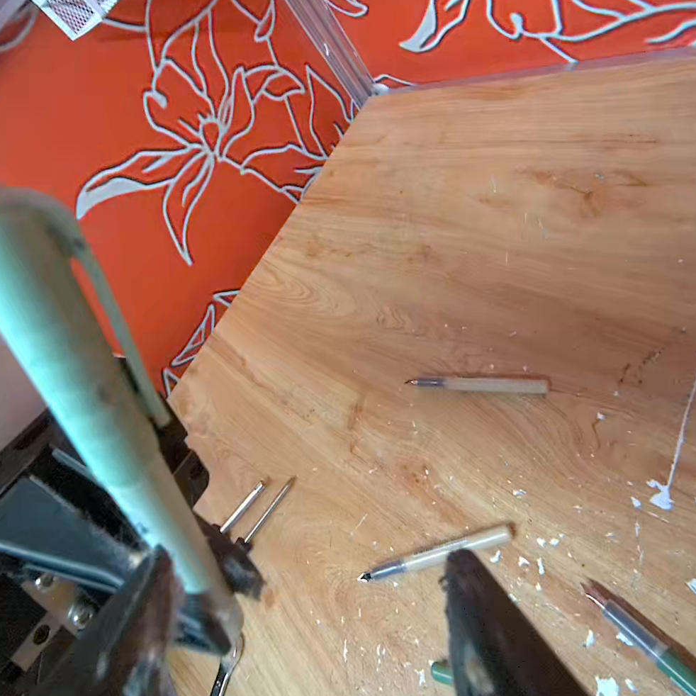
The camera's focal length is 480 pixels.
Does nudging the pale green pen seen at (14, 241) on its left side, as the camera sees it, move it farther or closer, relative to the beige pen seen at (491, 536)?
closer
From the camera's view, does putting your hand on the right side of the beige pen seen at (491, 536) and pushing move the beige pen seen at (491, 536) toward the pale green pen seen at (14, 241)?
yes
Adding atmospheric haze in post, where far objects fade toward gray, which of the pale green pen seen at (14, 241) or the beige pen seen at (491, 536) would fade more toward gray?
the beige pen
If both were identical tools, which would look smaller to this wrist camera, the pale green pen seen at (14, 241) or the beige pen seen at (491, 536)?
the beige pen
